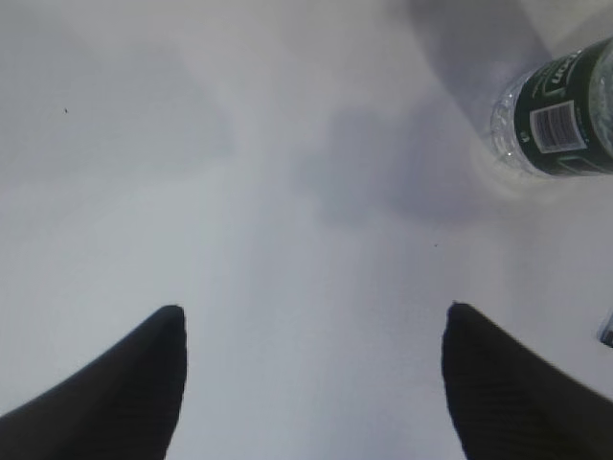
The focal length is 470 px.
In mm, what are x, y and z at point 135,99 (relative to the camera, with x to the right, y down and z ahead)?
(-87, -59, 241)

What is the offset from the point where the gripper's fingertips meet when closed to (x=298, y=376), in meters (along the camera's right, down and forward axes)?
(-0.007, 0.057, 0.138)

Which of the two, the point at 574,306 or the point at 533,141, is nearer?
the point at 533,141

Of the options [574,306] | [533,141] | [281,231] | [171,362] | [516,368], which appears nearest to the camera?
[516,368]

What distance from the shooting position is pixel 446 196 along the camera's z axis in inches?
10.42

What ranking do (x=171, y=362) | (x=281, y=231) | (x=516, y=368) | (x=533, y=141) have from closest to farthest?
(x=516, y=368), (x=171, y=362), (x=533, y=141), (x=281, y=231)

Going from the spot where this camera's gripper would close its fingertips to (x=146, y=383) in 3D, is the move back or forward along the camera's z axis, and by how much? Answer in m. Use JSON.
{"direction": "back", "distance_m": 0.027}

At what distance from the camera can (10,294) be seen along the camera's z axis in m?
0.238

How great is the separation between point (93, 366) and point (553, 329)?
266 millimetres

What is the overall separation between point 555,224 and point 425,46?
0.414 feet

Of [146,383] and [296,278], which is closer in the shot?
[146,383]

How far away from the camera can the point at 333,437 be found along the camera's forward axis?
10.35 inches

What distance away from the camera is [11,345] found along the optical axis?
23.9 centimetres

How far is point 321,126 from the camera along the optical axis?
0.832 ft

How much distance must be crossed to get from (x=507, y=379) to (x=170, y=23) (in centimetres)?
22.6

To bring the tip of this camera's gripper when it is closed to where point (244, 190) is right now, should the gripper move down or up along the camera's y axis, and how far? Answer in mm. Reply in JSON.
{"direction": "up", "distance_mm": 45}

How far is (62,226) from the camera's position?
239mm

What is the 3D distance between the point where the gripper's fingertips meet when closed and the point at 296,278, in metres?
0.136

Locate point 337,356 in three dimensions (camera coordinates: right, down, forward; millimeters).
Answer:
(17, 78, 261)

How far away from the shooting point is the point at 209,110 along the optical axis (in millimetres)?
246

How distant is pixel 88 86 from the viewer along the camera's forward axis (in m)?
0.238

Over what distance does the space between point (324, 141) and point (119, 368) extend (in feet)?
0.608

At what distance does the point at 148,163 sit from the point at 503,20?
20.8 centimetres

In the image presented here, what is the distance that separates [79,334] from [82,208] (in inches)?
2.55

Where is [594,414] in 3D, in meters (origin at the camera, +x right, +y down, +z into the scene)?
(0.044, 0.030, 0.072)

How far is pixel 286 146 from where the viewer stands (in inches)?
9.91

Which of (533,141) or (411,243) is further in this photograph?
(411,243)
